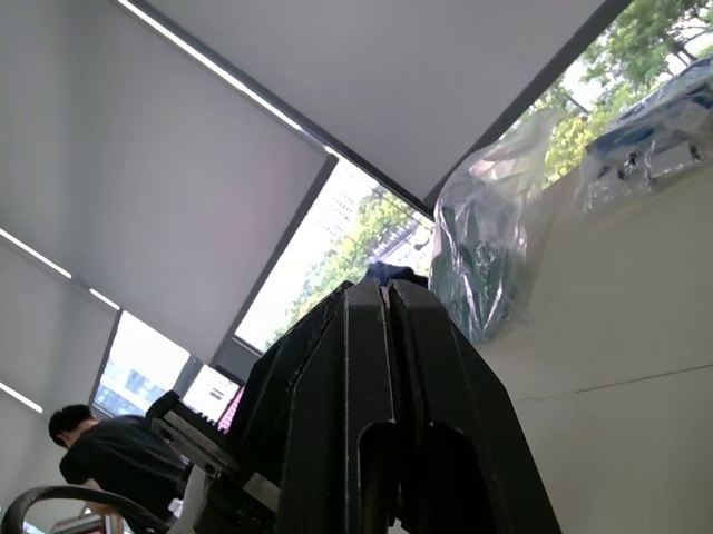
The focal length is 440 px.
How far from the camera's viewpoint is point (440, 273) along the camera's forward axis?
55.4 cm

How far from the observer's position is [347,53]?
898mm

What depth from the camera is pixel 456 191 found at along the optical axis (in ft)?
1.809

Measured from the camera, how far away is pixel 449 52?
0.844 m

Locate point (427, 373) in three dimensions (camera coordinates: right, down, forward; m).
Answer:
(0.011, 0.016, 0.064)

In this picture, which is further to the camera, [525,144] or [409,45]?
[409,45]

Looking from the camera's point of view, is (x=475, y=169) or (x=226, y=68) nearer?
(x=475, y=169)

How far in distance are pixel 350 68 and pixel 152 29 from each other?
1.557 feet

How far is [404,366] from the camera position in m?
0.068

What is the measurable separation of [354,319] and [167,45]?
113.3 cm

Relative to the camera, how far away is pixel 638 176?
406mm

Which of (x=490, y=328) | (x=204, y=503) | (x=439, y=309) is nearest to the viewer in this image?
(x=439, y=309)

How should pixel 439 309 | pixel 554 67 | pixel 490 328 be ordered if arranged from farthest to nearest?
pixel 554 67 > pixel 490 328 > pixel 439 309

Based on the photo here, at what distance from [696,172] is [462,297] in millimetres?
248

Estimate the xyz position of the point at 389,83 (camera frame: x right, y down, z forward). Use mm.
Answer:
(77, -376, 902)

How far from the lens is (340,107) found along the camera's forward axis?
95.4 centimetres

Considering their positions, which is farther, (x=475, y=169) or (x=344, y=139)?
(x=344, y=139)

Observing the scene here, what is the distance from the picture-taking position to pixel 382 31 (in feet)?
2.819

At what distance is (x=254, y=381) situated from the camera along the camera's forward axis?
0.445ft

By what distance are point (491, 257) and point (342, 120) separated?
58.8 centimetres

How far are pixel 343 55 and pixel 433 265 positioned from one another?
560mm

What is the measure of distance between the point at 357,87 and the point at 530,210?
55.0 centimetres

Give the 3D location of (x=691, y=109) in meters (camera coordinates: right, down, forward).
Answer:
(0.289, -0.134, 0.371)
